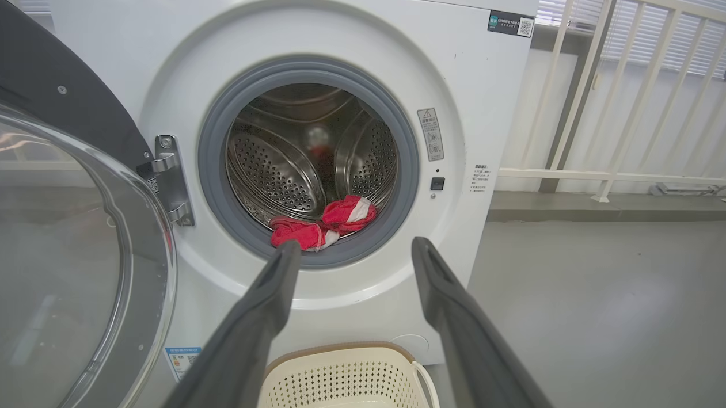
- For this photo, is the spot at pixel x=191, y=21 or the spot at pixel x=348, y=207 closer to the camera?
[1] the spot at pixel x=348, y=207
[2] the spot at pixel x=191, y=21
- 2
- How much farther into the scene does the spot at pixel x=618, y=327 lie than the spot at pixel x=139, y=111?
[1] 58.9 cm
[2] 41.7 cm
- 2
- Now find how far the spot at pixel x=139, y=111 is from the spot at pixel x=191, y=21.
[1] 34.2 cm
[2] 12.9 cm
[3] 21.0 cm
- 2
